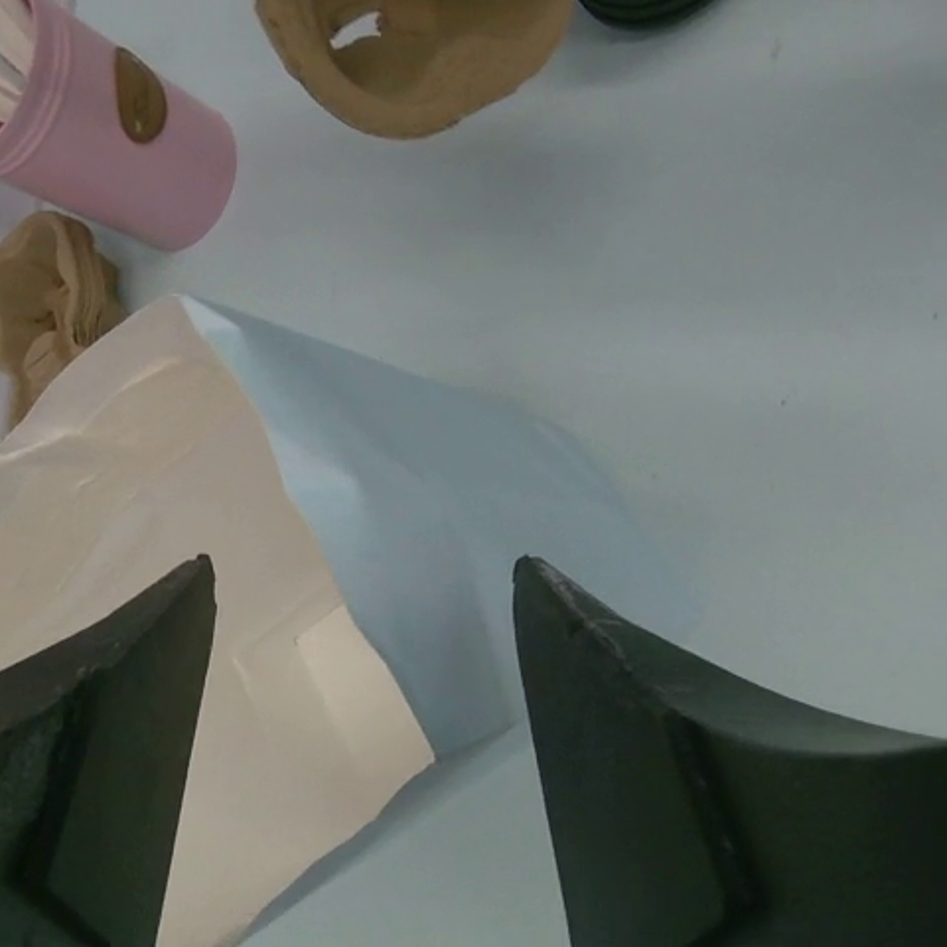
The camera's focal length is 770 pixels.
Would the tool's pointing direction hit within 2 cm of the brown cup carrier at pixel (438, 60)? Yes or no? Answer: No.
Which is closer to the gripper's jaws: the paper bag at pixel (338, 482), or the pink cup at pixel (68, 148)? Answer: The paper bag.
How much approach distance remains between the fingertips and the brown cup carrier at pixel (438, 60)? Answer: 13.1 cm.
